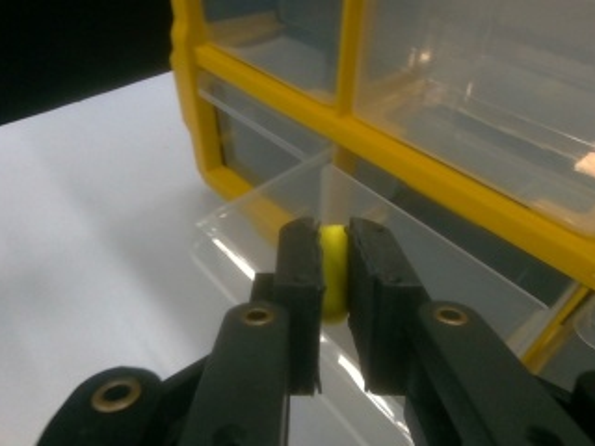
> Estimate the camera's range to the surface at [21, 420]. Use meters. Digits only.
0.21
> Estimate the distance from the camera to the surface at [584, 268]. Use meters. Digits only.
0.13
> What distance separates the surface at [21, 420] from the surface at [471, 171]? Use meters. Digits only.
0.25
> Check which of the surface at [43, 222] and the surface at [471, 171] is farther from the camera.
surface at [43, 222]
> Based on this photo, what's the distance between the surface at [428, 118] and the surface at [43, 222]? Use meters. Digits only.
0.29
> From the camera's point of view, how much farther is the surface at [34, 348] than the surface at [428, 118]? Use meters. Digits only.
0.07
> Camera distance of the surface at [60, 82]? Use meters. Digits only.
0.43
